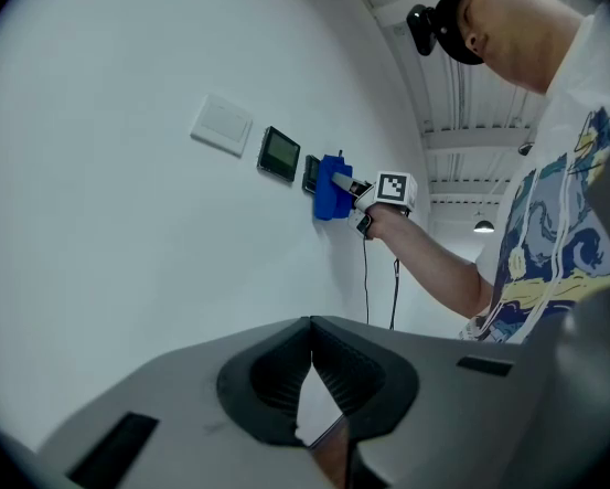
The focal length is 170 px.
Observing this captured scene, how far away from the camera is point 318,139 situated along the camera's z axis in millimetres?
376

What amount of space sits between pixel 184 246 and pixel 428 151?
2.565 m

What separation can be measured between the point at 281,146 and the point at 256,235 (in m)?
0.181

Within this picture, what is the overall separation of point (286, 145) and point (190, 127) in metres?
0.179

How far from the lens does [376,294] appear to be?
2.480 feet

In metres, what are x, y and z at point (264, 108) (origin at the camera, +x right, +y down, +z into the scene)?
(-0.080, -0.261, 0.259)

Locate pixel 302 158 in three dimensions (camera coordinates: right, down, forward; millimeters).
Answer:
(-5, -196, 350)

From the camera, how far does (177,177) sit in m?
0.186

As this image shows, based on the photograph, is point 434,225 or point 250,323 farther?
point 434,225

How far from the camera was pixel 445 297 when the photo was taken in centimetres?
27.8

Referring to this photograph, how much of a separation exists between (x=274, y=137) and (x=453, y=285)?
1.495 ft

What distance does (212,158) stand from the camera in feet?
0.708

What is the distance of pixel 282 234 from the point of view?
33.1cm

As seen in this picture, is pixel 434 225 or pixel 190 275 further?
pixel 434 225

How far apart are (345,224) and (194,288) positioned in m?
0.420

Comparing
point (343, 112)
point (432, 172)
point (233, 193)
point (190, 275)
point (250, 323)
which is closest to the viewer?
point (190, 275)

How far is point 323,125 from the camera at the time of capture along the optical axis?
0.384 m

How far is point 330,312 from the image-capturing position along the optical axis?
481mm

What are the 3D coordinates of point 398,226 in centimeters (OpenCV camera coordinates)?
(19.0, -3.4, 30.9)

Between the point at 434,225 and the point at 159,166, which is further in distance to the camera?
the point at 434,225

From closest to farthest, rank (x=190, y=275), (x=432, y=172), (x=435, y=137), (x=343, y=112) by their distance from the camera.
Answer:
(x=190, y=275) → (x=343, y=112) → (x=435, y=137) → (x=432, y=172)

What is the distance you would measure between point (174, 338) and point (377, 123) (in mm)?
1028

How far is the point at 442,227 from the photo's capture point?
9.136ft
